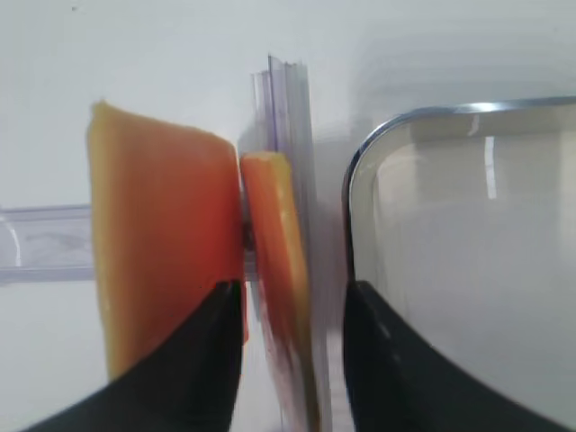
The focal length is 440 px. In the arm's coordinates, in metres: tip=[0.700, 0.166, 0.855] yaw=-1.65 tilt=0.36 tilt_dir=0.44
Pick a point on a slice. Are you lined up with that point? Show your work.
Slice: pixel (166, 213)
Going straight down, the gripper lands at: (319, 252)
Offset right in the picture ≈ -0.031 m
Offset up in the picture ≈ 0.024 m
Picture right, in the arm's axes = (cos(yaw), sin(yaw)) = (cos(-1.65), sin(-1.65)) = (-0.079, -0.997)
Picture up, in the arm's axes = (-sin(yaw), cos(yaw)) = (0.997, -0.079)
Move = offset right · picture right + offset up · picture up = -0.031 · (-0.079, -0.997) + 0.024 · (0.997, -0.079) = (0.026, 0.029) m
New position = tip + move = (0.700, 0.166) + (0.026, 0.029) = (0.726, 0.195) m
Distance to move = √(0.026² + 0.029²) = 0.039 m
Lined up (within 0.02 m)? 0.039 ≥ 0.02, so no
